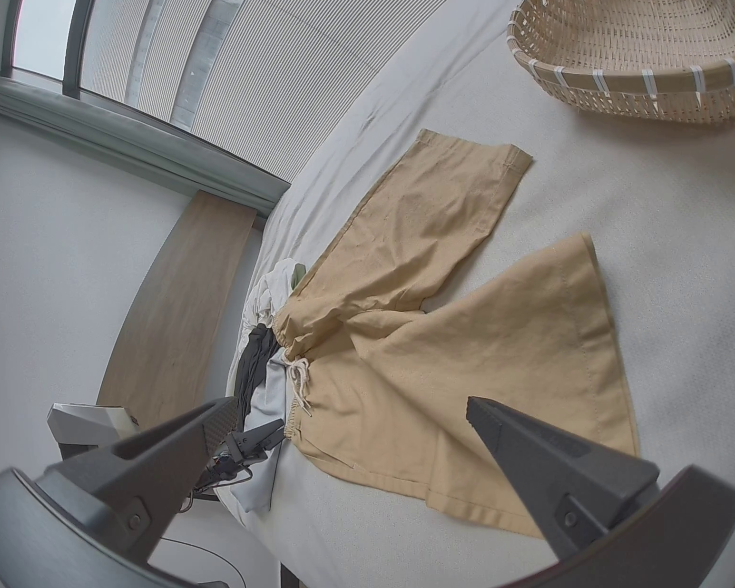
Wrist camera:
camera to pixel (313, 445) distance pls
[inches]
12.5 inches.
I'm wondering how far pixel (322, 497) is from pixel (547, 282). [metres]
0.359 metres.
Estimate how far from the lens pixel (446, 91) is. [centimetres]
33.8 centimetres.
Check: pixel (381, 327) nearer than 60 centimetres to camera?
Yes.
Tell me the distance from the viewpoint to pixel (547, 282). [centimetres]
13.3 centimetres.
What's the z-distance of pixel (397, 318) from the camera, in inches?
9.5 inches.
